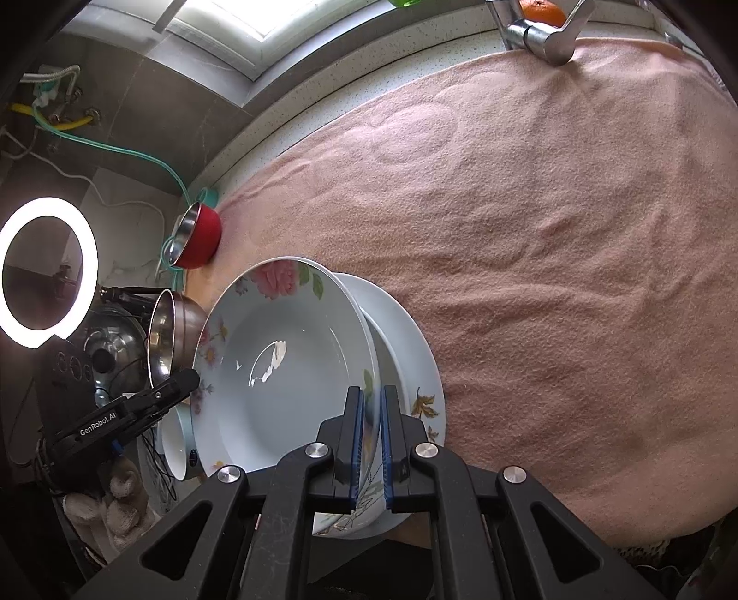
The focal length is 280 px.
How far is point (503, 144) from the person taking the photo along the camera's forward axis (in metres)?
0.167

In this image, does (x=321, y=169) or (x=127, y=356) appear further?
(x=127, y=356)

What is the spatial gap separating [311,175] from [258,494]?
0.999 feet

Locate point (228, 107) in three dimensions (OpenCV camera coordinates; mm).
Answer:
(-264, -397, 371)

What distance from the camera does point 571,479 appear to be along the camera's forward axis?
115 mm

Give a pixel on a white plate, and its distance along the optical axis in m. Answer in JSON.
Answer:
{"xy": [406, 342], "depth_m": 0.162}

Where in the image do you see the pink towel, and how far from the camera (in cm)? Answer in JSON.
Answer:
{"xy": [554, 231], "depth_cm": 14.4}

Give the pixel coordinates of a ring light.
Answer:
(46, 273)

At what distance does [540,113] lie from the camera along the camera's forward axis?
150 millimetres

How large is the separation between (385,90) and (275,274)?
32.7cm

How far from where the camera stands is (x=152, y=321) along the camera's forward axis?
13.26 inches

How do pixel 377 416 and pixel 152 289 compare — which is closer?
pixel 377 416

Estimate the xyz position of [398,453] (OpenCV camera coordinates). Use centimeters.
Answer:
(0.8, 3.9, 7.8)

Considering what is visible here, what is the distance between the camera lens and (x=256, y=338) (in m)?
0.199

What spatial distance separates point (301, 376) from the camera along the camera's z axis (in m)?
0.175

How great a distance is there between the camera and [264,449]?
181 millimetres

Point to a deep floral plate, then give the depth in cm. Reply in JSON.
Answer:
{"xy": [282, 365], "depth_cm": 18.5}

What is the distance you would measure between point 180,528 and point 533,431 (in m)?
0.166

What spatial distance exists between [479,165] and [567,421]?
181 millimetres

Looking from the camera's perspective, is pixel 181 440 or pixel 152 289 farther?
pixel 152 289

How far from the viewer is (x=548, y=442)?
127 millimetres
